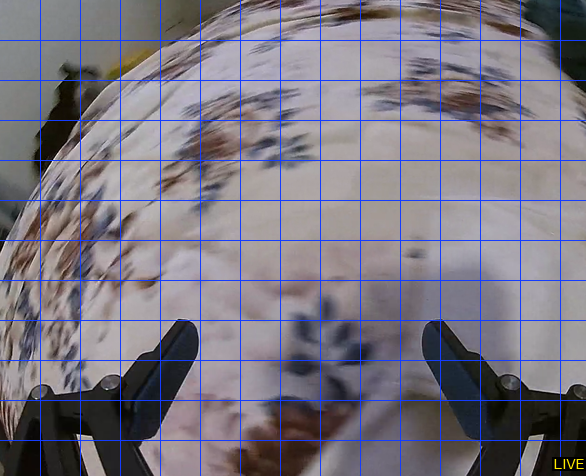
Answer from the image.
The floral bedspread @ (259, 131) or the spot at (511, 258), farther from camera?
That's the floral bedspread @ (259, 131).
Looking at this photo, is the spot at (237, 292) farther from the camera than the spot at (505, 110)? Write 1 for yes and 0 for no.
0
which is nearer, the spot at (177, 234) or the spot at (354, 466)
The spot at (354, 466) is nearer.
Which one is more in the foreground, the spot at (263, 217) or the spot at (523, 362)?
The spot at (523, 362), I think.
